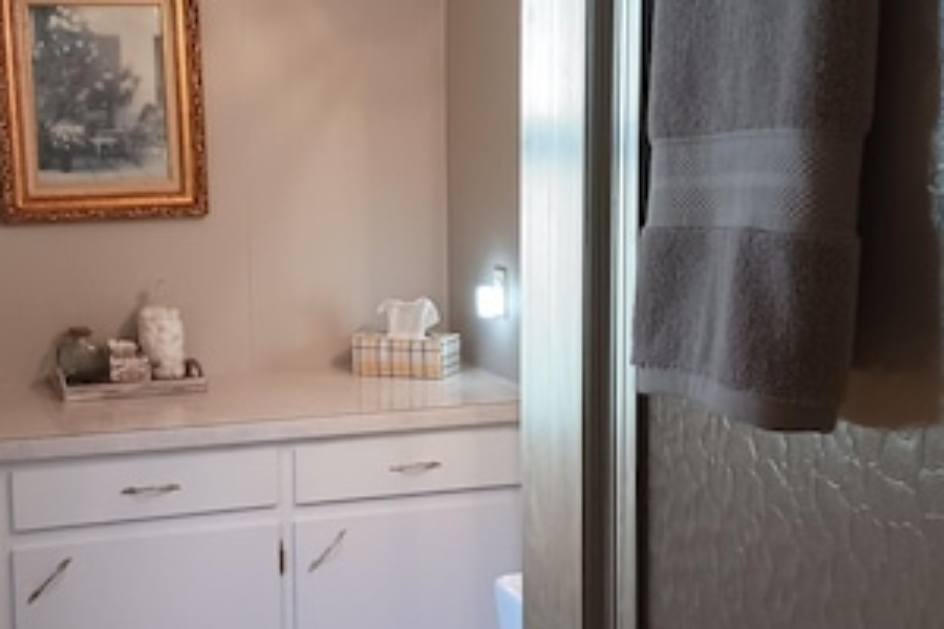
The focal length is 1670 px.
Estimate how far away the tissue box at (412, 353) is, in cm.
365.6
